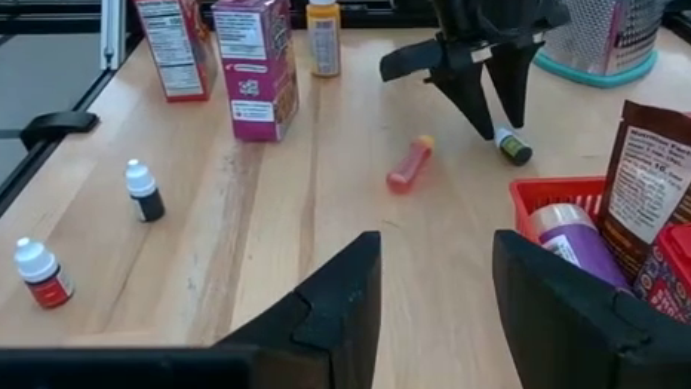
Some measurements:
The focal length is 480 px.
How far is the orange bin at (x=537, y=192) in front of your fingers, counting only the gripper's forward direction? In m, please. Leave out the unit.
0.188
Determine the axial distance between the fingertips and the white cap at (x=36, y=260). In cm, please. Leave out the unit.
14.1
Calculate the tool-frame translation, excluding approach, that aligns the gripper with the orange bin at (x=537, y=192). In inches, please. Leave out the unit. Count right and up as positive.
3.3, -2.6
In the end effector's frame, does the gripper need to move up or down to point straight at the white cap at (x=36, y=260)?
down
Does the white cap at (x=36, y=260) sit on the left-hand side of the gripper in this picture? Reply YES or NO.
YES.
